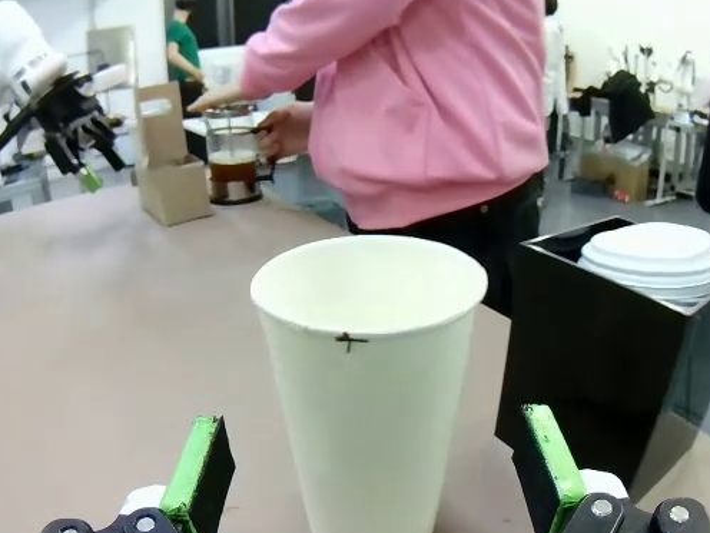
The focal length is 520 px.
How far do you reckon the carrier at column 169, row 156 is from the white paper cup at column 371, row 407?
78 cm

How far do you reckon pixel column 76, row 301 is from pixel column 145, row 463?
31 cm

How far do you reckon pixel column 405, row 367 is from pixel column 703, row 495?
26 cm

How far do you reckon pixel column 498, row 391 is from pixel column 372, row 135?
39 cm

